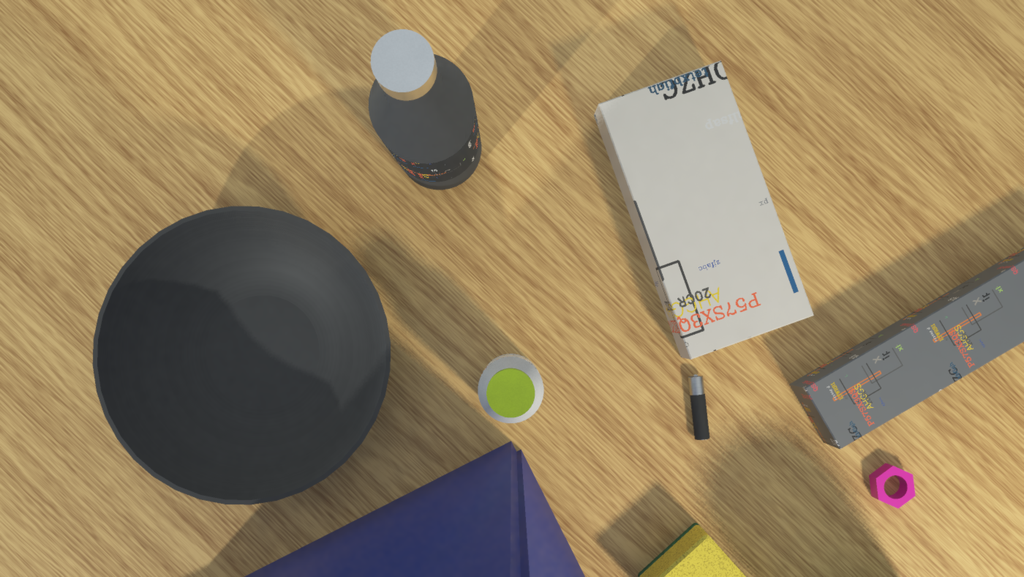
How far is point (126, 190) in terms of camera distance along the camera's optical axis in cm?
68.2

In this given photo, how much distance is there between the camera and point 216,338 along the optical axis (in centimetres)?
67.5

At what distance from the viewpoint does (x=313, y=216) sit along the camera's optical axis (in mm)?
681

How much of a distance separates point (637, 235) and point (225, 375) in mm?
306

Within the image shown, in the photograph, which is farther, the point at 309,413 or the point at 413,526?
the point at 309,413

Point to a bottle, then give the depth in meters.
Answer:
(510, 389), 0.591 meters

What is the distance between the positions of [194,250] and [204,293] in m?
0.04

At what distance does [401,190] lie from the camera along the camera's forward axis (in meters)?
0.68

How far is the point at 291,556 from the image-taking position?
25.79 inches

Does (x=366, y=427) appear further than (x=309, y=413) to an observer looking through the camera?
No

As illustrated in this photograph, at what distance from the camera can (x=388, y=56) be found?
0.45 meters

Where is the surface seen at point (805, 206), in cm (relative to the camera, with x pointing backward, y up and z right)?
(-68.2, 5.8, 20.9)

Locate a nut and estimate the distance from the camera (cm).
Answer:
[902, 490], 66.7 cm

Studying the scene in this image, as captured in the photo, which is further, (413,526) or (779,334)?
(779,334)

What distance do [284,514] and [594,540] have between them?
218 millimetres

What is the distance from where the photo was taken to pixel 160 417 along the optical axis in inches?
25.65

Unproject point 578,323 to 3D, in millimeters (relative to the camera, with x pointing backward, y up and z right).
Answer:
(-679, -25, 47)

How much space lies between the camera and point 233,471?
0.65 metres

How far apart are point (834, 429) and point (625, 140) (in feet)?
0.78
